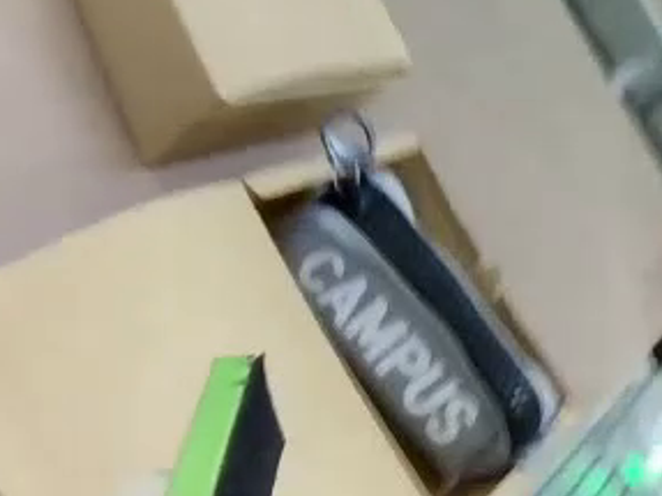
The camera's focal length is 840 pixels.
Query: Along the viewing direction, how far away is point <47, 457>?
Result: 32.8cm
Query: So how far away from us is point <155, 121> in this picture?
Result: 50.8cm
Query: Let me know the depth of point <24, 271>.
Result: 35.9cm
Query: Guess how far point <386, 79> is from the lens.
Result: 59.5cm
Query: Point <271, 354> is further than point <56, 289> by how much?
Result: 5.8cm
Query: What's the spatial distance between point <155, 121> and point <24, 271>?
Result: 17.6cm
